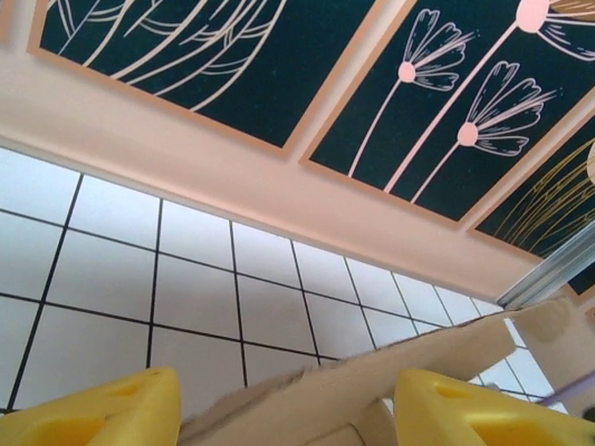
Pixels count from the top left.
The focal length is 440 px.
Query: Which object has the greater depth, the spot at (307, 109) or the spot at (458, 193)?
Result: spot at (458, 193)
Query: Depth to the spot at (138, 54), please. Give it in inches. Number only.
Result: 19
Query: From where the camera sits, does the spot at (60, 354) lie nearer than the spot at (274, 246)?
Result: Yes
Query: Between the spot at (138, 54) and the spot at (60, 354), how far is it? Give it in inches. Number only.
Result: 13
